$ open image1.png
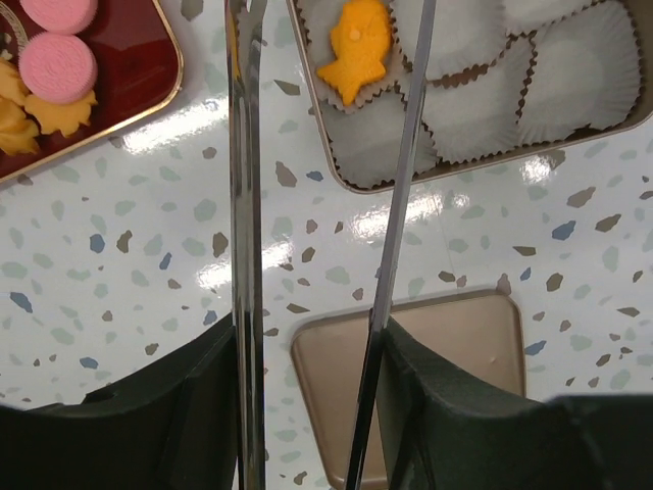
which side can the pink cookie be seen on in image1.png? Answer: left
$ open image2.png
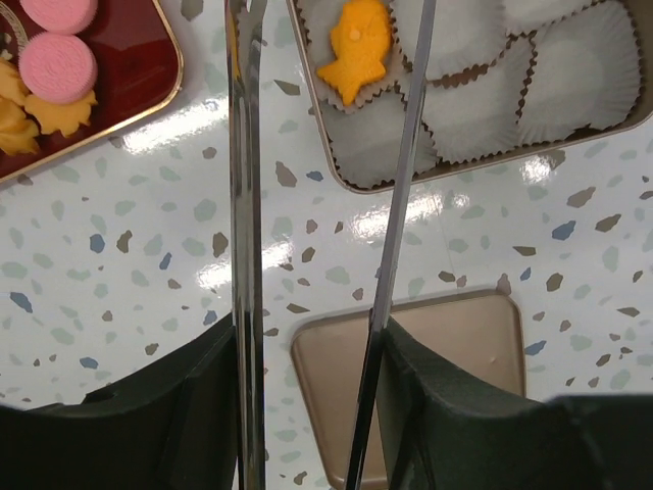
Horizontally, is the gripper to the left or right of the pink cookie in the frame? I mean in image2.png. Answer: right
